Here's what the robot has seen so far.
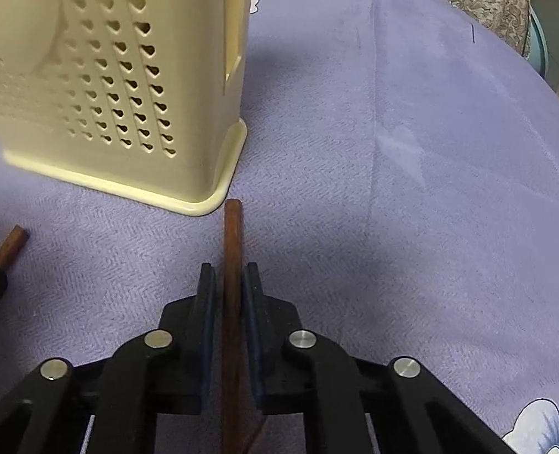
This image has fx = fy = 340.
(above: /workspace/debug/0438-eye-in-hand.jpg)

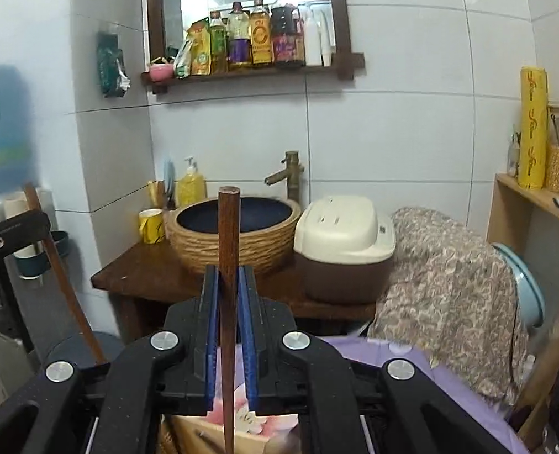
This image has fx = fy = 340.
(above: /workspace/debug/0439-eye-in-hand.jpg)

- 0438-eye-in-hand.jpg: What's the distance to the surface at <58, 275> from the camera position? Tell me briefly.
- Roughly 120mm.
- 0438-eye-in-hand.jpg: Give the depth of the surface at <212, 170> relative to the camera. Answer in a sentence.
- The depth is 132mm.
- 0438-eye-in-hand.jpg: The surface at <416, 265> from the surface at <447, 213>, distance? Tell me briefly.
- 37mm or so.
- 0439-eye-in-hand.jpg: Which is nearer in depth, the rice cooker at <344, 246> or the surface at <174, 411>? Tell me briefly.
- The surface at <174, 411>.
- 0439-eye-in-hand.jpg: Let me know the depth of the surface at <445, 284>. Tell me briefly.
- Looks like 704mm.
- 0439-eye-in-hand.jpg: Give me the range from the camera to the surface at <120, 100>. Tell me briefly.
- 981mm from the camera.
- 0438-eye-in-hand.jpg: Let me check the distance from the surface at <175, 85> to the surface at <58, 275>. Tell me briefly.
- Best guess: 95mm.
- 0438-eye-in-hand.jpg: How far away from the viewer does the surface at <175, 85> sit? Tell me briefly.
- About 84mm from the camera.
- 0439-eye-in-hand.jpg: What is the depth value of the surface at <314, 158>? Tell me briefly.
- Depth: 1136mm.
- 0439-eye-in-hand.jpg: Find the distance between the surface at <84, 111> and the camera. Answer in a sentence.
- It's about 815mm away.
